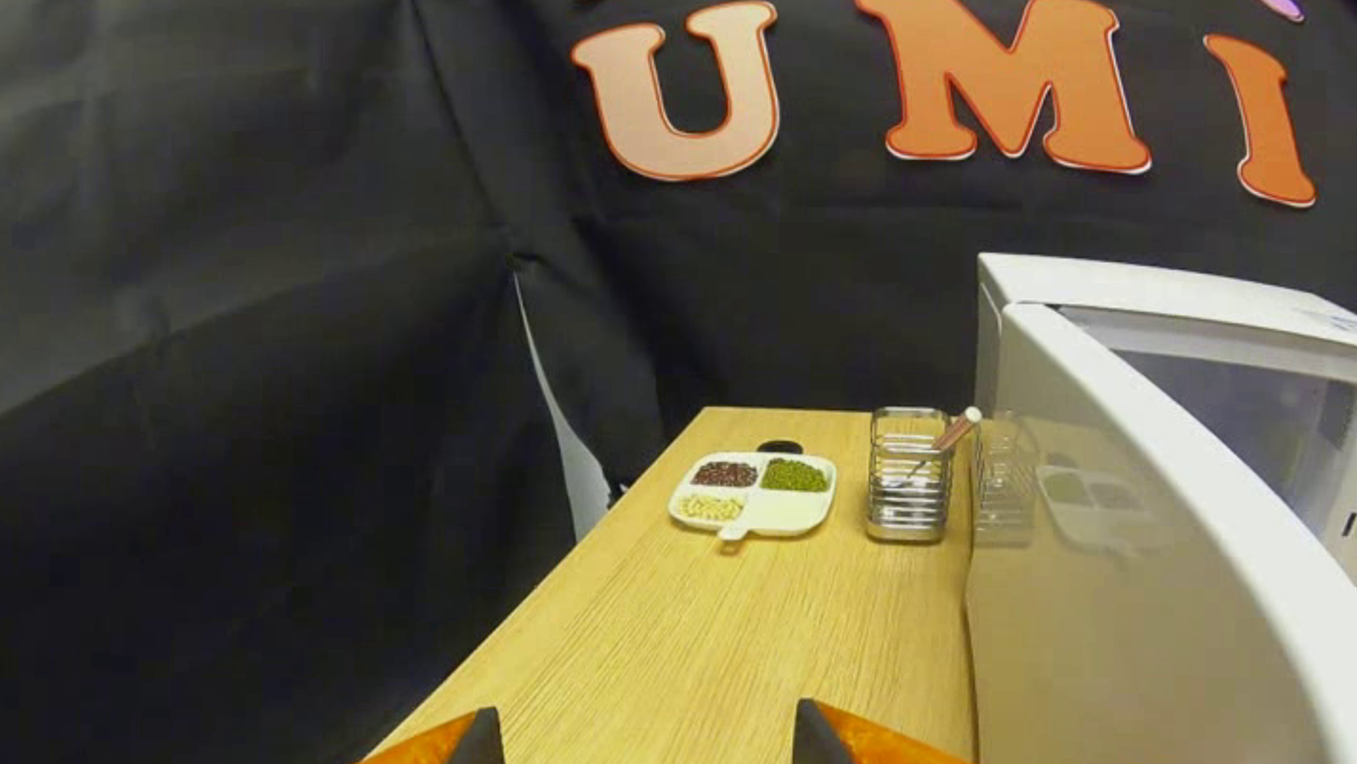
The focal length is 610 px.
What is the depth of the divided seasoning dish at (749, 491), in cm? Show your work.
Physical size ≈ 15.8 cm
Edges: (671, 496), (833, 496)
Size in the image = 833 - 671 = 162 px
Distance = focal length · physical size / size in the image = 610 · 15.8 / 162 = 59.5 cm
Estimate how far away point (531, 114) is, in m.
0.831
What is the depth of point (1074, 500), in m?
0.182
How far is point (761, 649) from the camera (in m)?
0.399
